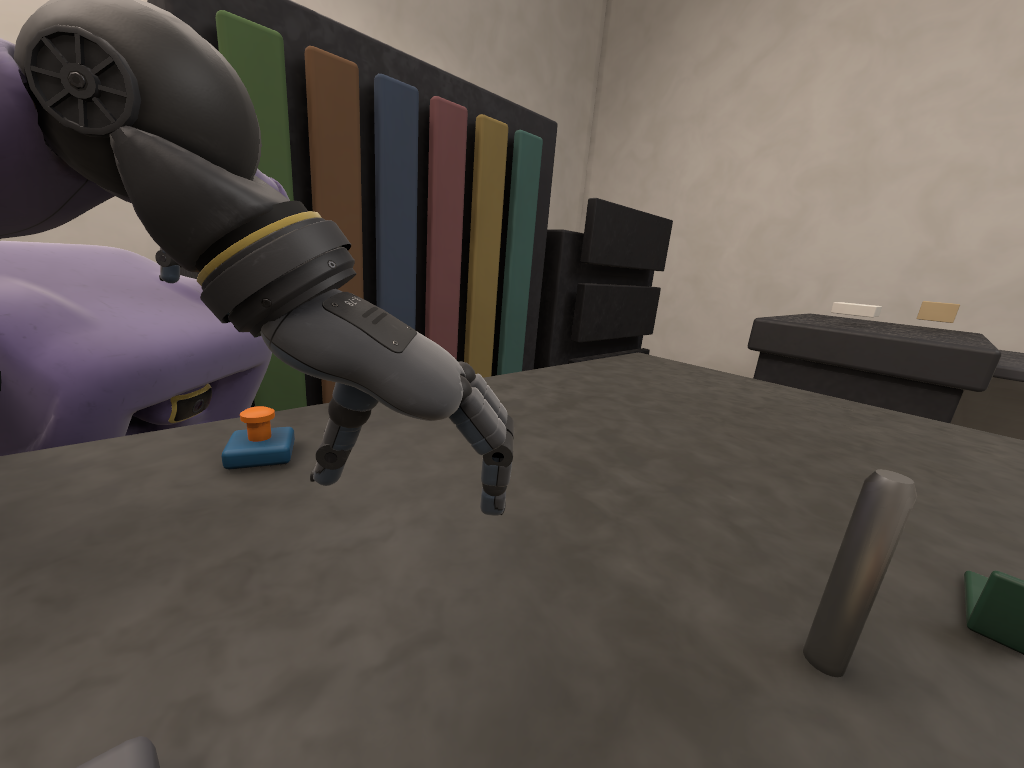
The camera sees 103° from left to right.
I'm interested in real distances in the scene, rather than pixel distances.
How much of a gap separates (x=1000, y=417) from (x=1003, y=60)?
88.01 inches

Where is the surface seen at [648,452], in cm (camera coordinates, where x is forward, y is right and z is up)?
(54.6, 18.3, -9.2)

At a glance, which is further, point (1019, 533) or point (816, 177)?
point (816, 177)

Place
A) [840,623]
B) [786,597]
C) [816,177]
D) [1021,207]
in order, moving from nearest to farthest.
[840,623], [786,597], [1021,207], [816,177]

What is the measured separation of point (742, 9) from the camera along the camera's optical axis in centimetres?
343.2

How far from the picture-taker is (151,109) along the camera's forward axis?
0.136 metres

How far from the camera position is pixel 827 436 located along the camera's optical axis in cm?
66.4

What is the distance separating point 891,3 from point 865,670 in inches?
176.83

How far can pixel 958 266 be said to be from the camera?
275.2 cm

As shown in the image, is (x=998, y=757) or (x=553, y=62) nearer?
(x=998, y=757)

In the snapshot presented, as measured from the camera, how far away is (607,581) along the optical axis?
12.27 inches

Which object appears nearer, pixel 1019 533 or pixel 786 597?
pixel 786 597

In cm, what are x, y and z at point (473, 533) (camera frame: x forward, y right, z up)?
(35.4, -3.3, -13.0)

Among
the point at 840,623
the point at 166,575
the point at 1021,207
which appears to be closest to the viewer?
the point at 840,623

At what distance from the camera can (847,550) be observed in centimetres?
23.7

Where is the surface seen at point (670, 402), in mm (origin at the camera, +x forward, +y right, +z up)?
(774, 302, -35)

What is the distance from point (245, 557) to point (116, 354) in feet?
1.319

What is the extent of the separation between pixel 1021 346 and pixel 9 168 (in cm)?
423.1

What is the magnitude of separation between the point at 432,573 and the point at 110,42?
31.3cm

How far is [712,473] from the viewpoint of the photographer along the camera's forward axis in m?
0.502

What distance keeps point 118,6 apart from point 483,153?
1.417m

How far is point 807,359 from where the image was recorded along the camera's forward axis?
182.8 cm

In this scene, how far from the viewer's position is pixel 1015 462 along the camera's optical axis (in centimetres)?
62.1
